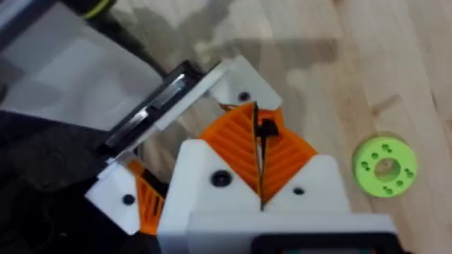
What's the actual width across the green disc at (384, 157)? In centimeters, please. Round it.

9 centimeters, roughly.

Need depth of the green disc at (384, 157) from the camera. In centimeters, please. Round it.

The camera is 41 centimeters from the green disc at (384, 157).

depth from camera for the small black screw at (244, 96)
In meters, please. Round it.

Roughly 0.24 meters.

